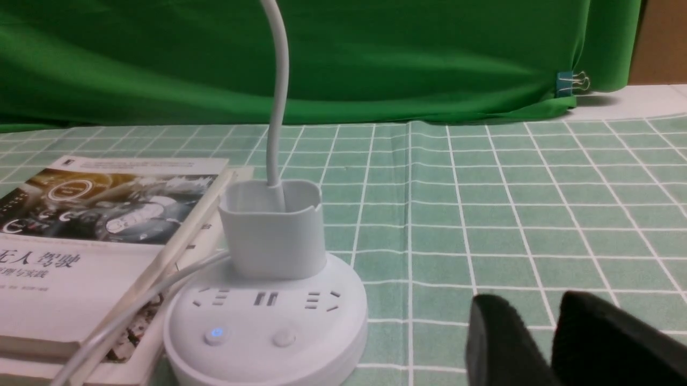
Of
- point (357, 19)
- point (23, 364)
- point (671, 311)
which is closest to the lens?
point (23, 364)

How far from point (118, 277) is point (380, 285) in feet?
0.625

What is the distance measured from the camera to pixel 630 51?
2.127 feet

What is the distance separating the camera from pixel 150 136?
652 mm

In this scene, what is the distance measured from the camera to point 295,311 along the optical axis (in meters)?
0.315

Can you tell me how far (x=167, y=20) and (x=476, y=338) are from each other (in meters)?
0.679

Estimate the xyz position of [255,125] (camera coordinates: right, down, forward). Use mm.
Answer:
(-135, -106, 672)

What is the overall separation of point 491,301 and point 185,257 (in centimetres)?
34.6

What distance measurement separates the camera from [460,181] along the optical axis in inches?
20.21

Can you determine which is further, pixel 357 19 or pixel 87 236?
pixel 357 19

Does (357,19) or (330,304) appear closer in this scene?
(330,304)

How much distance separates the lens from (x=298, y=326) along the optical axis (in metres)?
0.303

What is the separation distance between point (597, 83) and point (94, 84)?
695mm

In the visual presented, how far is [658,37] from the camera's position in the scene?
2.225 ft

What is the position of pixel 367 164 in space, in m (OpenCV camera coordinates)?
(0.016, -0.043, 0.560)

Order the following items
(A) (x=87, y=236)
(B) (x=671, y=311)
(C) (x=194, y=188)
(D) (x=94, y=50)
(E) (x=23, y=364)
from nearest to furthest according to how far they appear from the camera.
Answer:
(E) (x=23, y=364) < (B) (x=671, y=311) < (A) (x=87, y=236) < (C) (x=194, y=188) < (D) (x=94, y=50)

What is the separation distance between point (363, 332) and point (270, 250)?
8.2cm

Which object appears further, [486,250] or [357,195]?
[357,195]

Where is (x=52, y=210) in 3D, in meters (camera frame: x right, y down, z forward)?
(-0.265, 0.008, 0.431)

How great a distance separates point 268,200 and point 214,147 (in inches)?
12.19

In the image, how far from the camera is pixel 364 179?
0.528m

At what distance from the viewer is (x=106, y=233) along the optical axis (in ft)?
1.297

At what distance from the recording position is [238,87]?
0.693 meters
